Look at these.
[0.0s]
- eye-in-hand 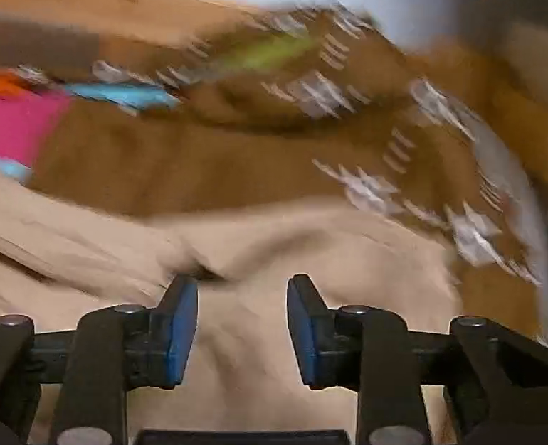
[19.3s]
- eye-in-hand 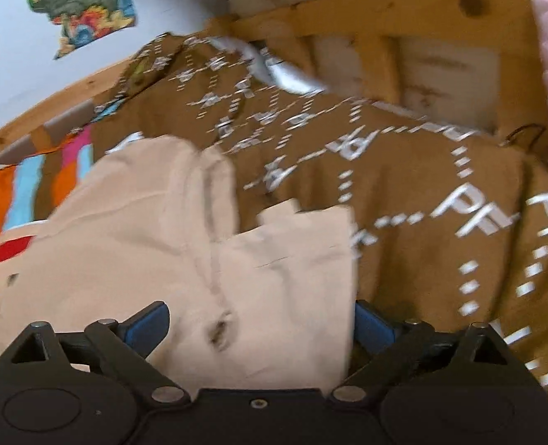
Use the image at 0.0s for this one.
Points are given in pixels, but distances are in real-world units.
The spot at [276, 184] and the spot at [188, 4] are 22.3 cm apart.
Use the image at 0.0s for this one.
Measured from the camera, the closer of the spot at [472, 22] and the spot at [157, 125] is the spot at [157, 125].
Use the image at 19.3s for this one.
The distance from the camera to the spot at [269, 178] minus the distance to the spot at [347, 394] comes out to 19.7 cm.
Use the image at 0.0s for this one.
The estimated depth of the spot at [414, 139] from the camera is 32.8 cm.
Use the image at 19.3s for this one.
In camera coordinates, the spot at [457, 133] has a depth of 16.6 cm.
